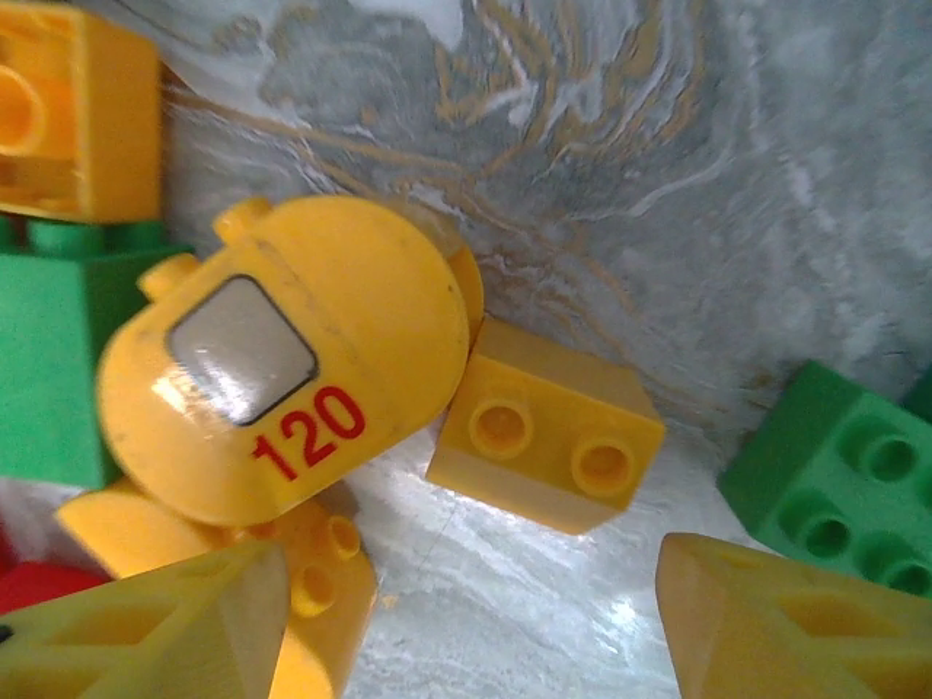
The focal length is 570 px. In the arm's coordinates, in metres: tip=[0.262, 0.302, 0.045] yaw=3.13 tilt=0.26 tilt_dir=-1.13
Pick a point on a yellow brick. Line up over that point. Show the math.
Yellow brick: at (551, 436)
Spot straight below the gripper: (488, 488)
Gap right in the image: about 0.013 m
Gap up in the image: about 0.023 m
Image right, in the arm's axes = (cos(yaw), sin(yaw)) = (cos(3.13), sin(3.13)) = (-1.000, 0.012)
Image up, in the arm's axes = (-sin(yaw), cos(yaw)) = (-0.012, -1.000)
Move = gap right * image right + gap up * image up = 0.013 * (-1.000, 0.012) + 0.023 * (-0.012, -1.000) = (-0.013, -0.023) m
New position = tip + move = (0.262, 0.302) + (-0.013, -0.023) = (0.249, 0.279) m
Length of the move = sqrt((-0.013)^2 + (-0.023)^2) = 0.026 m
Lined up before moving (within 0.02 m)? 0.026 >= 0.02, so no
